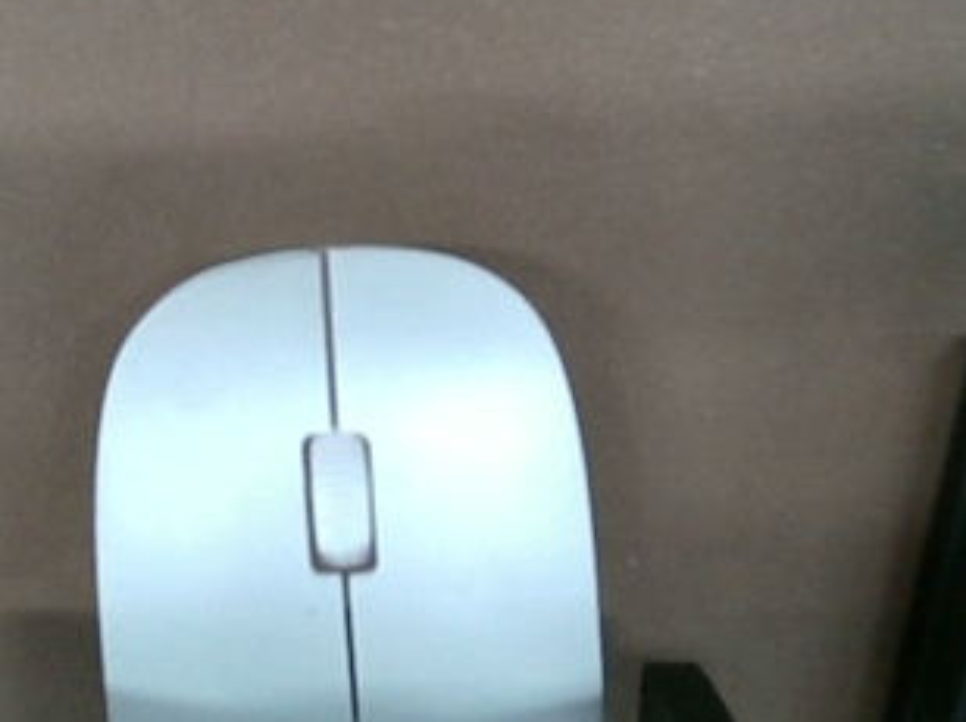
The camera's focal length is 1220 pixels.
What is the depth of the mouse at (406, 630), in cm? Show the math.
Physical size ≈ 5.4 cm
Endpoints: (102, 643), (598, 623)
Size in the image = √((598 − 102)² + (643 − 623)²) = 496 px
Depth = focal length × physical size ÷ size in the image = 1220 × 5.4 ÷ 496 = 13.3 cm
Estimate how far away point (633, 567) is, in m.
0.153
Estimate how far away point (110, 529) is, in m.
0.132
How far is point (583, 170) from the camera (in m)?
0.145
